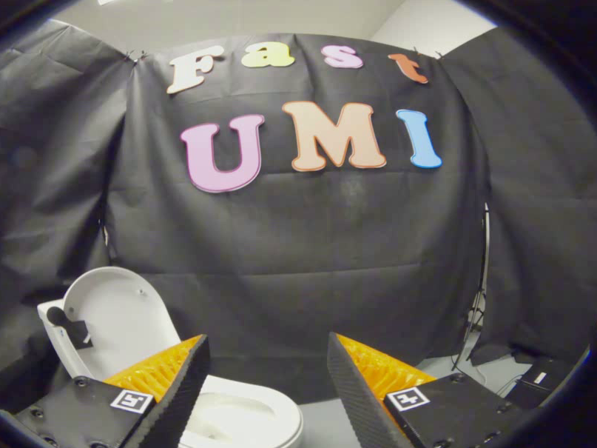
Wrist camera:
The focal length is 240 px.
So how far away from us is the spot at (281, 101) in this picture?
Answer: Around 30.2in
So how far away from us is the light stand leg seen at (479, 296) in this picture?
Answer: Around 34.1in
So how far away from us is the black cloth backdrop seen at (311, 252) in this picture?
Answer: Around 30.0in
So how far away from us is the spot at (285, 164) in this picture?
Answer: Around 30.2in
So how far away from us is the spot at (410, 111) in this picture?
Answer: Around 31.5in
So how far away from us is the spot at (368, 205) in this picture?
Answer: Around 30.6in
